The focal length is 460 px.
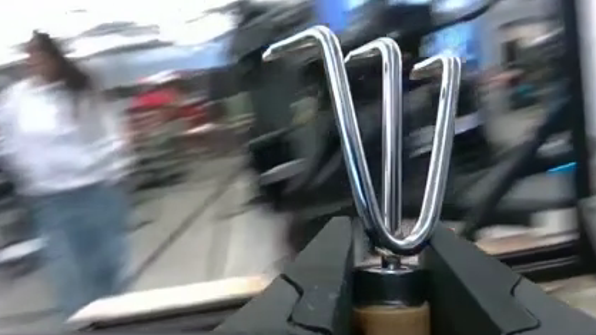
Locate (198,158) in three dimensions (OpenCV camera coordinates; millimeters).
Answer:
(-1015, -90, 4937)

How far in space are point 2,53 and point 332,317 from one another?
4.834 meters

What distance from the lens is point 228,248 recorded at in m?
3.418

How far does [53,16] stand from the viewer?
4.209m

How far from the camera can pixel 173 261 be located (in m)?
3.361

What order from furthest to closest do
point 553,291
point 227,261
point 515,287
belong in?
point 227,261
point 553,291
point 515,287

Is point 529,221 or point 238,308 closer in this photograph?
point 238,308

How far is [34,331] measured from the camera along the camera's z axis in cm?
274.2

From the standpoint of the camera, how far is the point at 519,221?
2.470 feet

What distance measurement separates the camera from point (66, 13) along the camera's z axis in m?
4.217

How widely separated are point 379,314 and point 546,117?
0.575 meters

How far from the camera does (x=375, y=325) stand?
8.2cm

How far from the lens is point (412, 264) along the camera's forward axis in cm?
9.3

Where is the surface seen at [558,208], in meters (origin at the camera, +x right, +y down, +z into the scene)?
(0.420, 0.067, 0.707)

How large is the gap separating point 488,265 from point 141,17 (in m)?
4.603

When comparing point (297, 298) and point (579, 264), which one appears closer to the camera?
point (297, 298)

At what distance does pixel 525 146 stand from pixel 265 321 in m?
0.594

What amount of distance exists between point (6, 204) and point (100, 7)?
1.824 metres

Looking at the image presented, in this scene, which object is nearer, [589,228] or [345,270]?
[345,270]

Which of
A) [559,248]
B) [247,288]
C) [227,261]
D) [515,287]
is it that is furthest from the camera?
[227,261]

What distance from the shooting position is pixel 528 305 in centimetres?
6.3

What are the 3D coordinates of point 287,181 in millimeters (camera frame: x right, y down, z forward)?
(-7, 11, 358)

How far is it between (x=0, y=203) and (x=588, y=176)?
4109 millimetres
